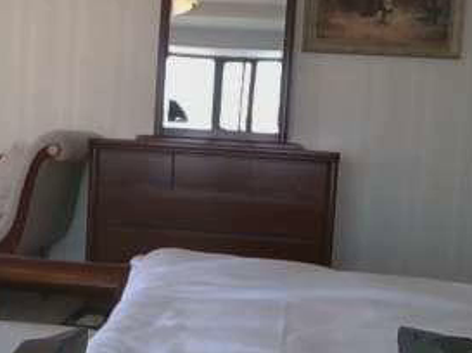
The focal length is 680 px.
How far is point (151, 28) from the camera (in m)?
3.593
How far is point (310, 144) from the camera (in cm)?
355.6
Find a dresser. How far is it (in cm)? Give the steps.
Pixel: (251, 201)
Opposite edges: (89, 198), (335, 202)
Size in pixels = sqrt((335 - 89)^2 + (202 - 198)^2) = 246 px
Actual size: about 113.3 cm
Distance from the camera = focal length * actual size / size in pixels = 680 * 113.3 / 246 = 313.2 cm
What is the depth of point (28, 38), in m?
3.656
